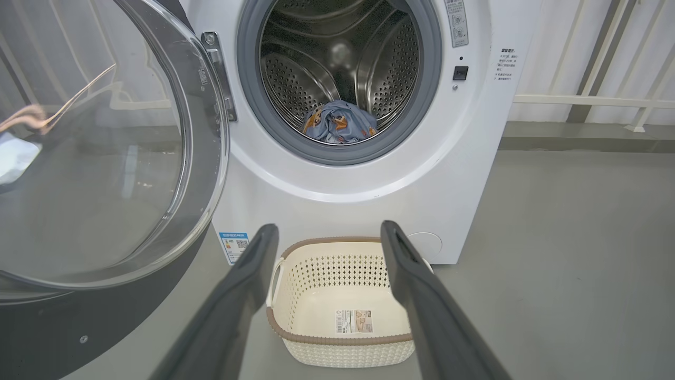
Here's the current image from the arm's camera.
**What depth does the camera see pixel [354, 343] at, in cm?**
34.8 cm

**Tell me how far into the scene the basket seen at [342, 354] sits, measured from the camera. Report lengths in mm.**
376 mm

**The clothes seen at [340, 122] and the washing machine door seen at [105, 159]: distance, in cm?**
42.6 cm

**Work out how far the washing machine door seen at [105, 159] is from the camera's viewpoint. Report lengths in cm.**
24.5 cm

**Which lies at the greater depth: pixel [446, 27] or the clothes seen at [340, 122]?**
the clothes seen at [340, 122]

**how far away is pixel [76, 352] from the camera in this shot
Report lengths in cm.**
22.7 cm

